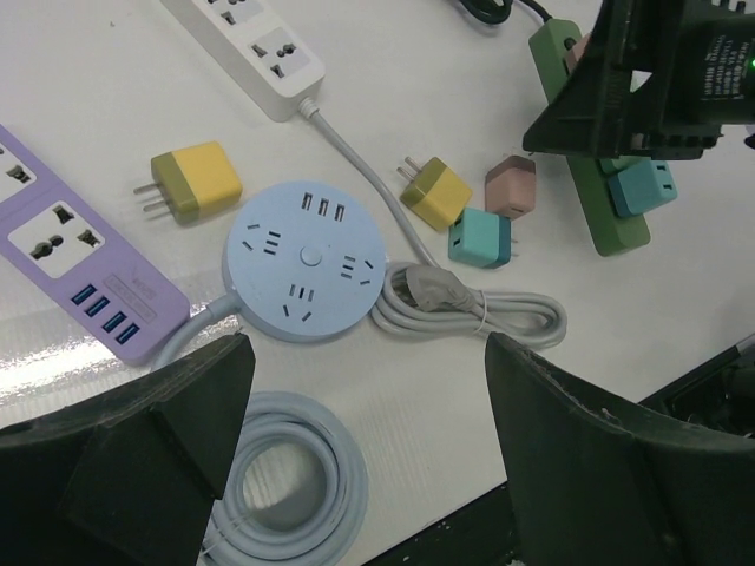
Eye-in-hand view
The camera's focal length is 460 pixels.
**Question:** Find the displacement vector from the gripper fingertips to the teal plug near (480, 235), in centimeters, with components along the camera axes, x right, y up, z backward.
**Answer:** (8.3, 5.8, -21.9)

